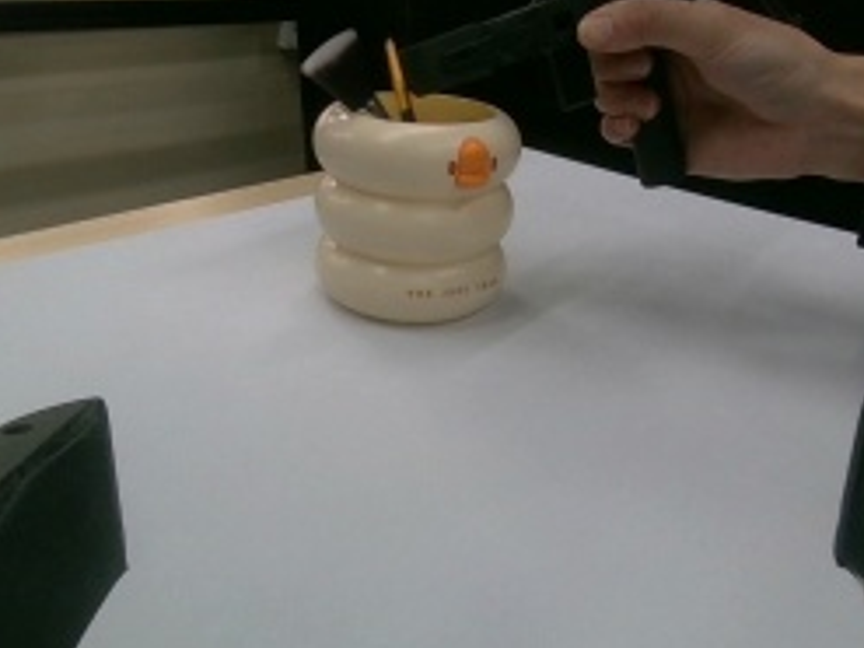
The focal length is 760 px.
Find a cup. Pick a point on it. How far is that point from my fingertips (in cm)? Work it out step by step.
Where the fingertips would meet: pixel (471, 419), depth ~ 11.2 cm
Cup: pixel (414, 208), depth ~ 35.3 cm
Ahead = object depth - fingertip depth = 35.3 - 11.2 = 24.1 cm
Right of the fingertips ~ -0.4 cm
Down from the fingertips ~ -8.4 cm
Distance = sqrt(ahead**2 + right**2 + down**2) = sqrt(24.1**2 + (-0.4)**2 + (-8.4)**2) = 25.5 cm
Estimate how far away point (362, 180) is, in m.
0.35
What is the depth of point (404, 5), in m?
1.47
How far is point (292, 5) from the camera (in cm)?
138.9
